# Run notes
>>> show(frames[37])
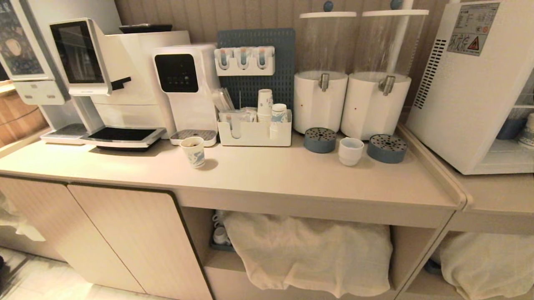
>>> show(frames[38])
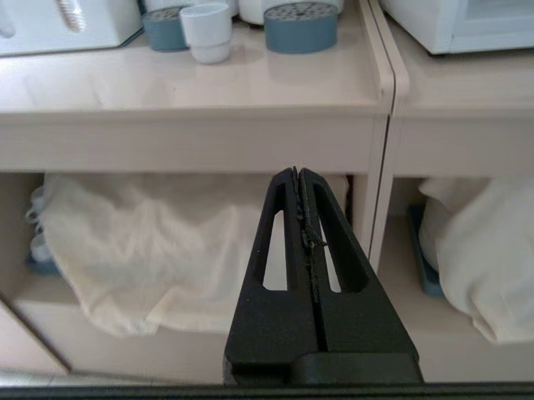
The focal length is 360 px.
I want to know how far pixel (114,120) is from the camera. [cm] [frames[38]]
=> 46.9cm
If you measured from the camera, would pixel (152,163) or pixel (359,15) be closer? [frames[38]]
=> pixel (152,163)
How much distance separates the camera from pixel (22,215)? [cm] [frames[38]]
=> 88.4cm
